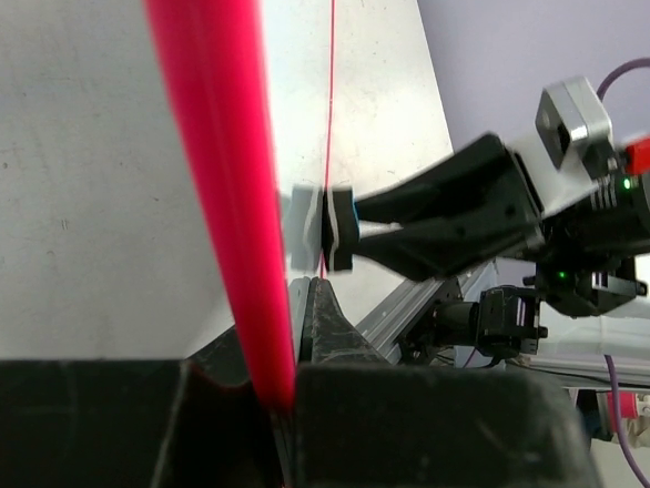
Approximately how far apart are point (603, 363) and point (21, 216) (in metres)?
0.929

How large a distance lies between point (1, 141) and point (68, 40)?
83 millimetres

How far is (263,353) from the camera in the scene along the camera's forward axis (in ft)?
0.227

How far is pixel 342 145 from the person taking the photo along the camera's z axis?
1.656 ft

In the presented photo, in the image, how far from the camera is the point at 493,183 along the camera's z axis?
30.2 centimetres

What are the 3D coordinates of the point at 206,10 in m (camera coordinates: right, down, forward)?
(-0.012, -0.024, 0.043)

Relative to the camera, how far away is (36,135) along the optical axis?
0.843 feet

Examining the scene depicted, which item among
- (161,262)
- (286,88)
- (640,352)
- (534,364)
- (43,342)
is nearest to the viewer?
(43,342)

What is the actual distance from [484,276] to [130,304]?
2.241 feet

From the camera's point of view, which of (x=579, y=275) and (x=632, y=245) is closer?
(x=632, y=245)

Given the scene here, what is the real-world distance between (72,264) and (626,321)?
53.4 centimetres

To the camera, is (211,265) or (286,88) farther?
(286,88)

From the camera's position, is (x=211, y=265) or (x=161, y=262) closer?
(x=161, y=262)

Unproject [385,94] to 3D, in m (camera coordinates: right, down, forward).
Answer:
(0.082, -0.203, 0.593)

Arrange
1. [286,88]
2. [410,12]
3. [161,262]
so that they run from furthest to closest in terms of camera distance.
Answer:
[410,12], [286,88], [161,262]

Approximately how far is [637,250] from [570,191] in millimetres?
94

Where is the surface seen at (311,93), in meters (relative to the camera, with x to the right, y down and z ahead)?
(-0.015, -0.162, 0.467)

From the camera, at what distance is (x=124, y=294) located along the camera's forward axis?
0.292 meters

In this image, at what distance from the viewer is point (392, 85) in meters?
0.610

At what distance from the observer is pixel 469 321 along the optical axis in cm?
58.7

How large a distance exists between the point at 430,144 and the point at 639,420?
134.0 cm

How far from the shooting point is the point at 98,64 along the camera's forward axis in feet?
0.950

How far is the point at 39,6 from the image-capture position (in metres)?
0.263
